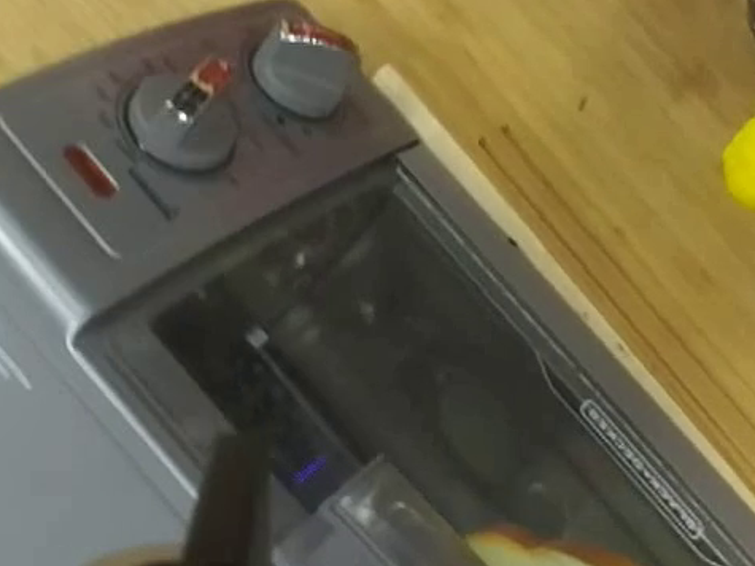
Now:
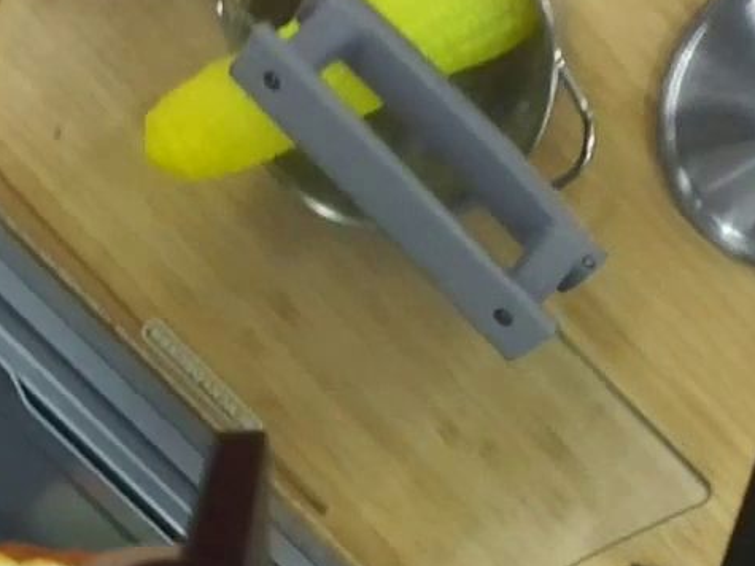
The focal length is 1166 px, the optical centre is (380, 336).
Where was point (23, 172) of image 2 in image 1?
[535, 145]
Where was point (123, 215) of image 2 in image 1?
[640, 195]
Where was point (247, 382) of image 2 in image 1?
out of view
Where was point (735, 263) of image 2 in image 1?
out of view
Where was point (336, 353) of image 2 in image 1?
out of view
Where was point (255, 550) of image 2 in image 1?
on the gripper
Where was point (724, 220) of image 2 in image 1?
out of view
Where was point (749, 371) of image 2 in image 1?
out of view
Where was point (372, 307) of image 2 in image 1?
out of view
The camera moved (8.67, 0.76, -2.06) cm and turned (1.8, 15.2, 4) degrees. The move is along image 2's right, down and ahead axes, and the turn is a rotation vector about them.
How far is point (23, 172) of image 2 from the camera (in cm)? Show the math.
Same point in image 1: (535, 145)
Lens distortion: small
Corrected for the turn = (535, 145) rotated by (-1.8, -15.2, -4) degrees = (212, 183)
Disparity in x = 212 - 23 = 189 px
Pixels from centre = 212 - 380 = -168 px
Depth = (focal length · move right - pixels from centre · move ahead) / disparity = (1166 · 8.67 - (-168) · (-2.06)) / 189 = (10109.22 - 346.08) / 189 = 9763.14 / 189 = 51.7 cm
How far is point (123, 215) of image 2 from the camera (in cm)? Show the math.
Same point in image 1: (640, 195)
Lens distortion: small
Corrected for the turn = (640, 195) rotated by (-1.8, -15.2, -4) degrees = (317, 228)
Disparity in x = 317 - 123 = 194 px
Pixels from centre = 317 - 380 = -63 px
Depth = (focal length · move right - pixels from centre · move ahead) / disparity = (1166 · 8.67 - (-63) · (-2.06)) / 194 = (10109.22 - 129.78) / 194 = 9979.44 / 194 = 51.4 cm
